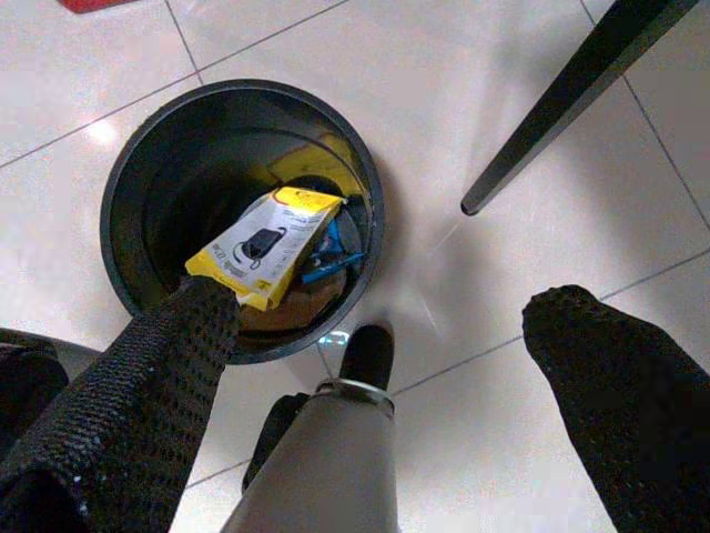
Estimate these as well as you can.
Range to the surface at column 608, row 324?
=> 3.1 in
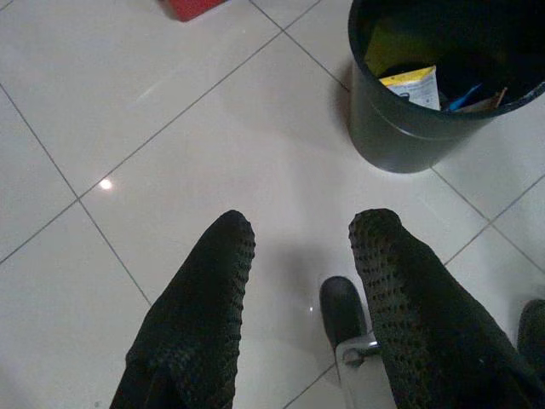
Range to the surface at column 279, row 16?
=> 29.0 in
